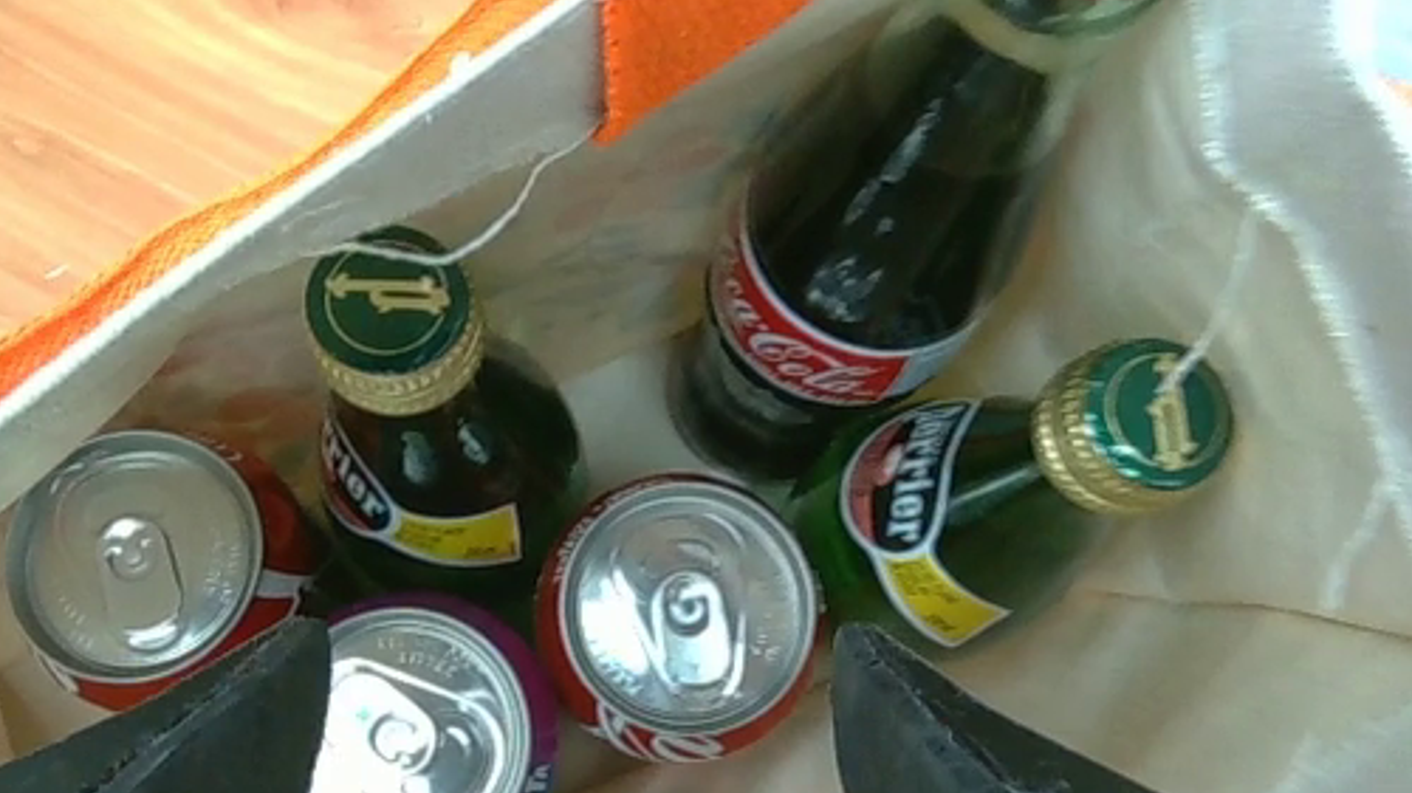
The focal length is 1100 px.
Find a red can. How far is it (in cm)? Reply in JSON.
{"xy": [679, 613], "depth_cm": 23.1}
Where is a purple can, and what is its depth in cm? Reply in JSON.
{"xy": [422, 740], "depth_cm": 22.6}
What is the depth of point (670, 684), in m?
0.229
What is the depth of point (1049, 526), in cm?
20.8
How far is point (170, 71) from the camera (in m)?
0.377
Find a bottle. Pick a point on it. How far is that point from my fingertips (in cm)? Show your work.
Where the fingertips would meet: at (576, 650), depth ≈ 14.9 cm
Bottle: at (859, 263), depth ≈ 20.2 cm
Forward = object depth − fingertip depth = 20.2 − 14.9 = 5.3 cm
Right of the fingertips ≈ 5.0 cm
Down from the fingertips ≈ -6.4 cm
Straight-line distance = √(forward² + right² + down²) = √(5.3² + 5.0² + (-6.4)²) = 9.7 cm
